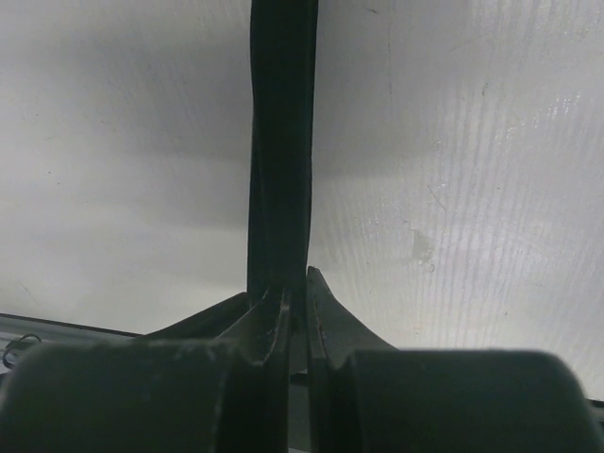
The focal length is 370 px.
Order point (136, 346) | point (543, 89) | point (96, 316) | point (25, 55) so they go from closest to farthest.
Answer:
point (136, 346) < point (543, 89) < point (25, 55) < point (96, 316)

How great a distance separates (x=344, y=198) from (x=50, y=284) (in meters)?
0.28

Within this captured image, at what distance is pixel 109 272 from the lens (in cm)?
27.7

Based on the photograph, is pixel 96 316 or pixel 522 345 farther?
pixel 96 316

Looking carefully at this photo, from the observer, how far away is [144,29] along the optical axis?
0.15 meters

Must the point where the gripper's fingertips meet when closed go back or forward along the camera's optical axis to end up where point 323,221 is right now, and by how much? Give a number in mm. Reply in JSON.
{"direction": "forward", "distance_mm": 40}

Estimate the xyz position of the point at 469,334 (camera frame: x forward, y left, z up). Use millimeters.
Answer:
(214, -97, -60)

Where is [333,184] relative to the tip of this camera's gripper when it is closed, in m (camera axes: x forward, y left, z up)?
(0.024, -0.016, 0.040)

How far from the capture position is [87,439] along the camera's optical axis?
0.095 feet

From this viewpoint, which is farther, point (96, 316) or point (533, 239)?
point (96, 316)

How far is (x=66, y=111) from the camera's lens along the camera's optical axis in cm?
19.0

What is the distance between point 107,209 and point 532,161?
23.1cm

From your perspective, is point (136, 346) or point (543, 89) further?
point (543, 89)

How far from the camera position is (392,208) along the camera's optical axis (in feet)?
0.57

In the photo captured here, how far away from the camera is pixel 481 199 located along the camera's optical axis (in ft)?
0.52

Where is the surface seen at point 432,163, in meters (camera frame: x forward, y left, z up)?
(0.154, -0.054, 0.028)

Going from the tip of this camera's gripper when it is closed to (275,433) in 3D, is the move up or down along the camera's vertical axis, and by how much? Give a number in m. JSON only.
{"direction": "down", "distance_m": 0.020}

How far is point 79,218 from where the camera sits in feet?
0.80

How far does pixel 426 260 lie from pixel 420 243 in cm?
1.2

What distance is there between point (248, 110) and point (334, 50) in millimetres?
46

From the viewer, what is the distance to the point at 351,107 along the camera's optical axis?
5.83 inches

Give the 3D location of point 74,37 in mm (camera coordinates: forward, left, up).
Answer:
(162, 102, 86)

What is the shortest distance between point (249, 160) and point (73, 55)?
9.3cm

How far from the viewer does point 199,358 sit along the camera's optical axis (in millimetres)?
33

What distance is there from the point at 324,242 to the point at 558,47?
12.5cm

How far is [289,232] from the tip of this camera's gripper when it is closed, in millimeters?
34

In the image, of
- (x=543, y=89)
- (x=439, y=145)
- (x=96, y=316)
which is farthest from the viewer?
(x=96, y=316)
